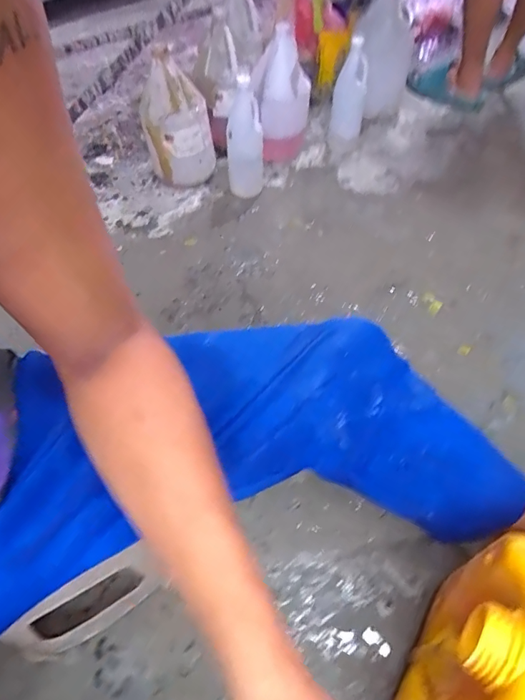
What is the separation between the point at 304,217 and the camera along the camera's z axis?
1103mm

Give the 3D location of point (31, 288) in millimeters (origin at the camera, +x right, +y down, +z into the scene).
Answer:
(-125, -33, 249)

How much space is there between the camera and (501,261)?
3.397ft

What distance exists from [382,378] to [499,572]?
0.21m

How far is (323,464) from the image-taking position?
462 mm

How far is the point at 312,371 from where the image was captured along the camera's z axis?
1.411ft

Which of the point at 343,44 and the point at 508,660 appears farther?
the point at 343,44

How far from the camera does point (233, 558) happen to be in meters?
0.27

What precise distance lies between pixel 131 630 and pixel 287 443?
362 millimetres

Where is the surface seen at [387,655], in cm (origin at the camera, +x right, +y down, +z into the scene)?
(15.3, 37.4, 56.5)

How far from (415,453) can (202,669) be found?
370mm

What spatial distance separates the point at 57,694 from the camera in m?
0.56

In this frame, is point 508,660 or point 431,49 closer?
point 508,660

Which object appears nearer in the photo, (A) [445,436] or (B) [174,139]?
(A) [445,436]

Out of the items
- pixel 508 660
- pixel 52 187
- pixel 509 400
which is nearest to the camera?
pixel 52 187

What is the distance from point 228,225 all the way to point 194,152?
0.19m

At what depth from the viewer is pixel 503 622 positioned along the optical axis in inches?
15.06

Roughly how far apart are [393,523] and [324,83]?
1.35 m

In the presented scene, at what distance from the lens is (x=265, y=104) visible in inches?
47.76

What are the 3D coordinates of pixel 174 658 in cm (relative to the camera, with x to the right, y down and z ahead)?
(-10.8, 38.1, 56.9)

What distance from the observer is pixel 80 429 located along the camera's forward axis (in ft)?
1.08

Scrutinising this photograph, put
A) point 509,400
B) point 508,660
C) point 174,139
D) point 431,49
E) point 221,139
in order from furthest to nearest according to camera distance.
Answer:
1. point 431,49
2. point 221,139
3. point 174,139
4. point 509,400
5. point 508,660

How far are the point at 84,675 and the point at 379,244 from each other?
0.97m
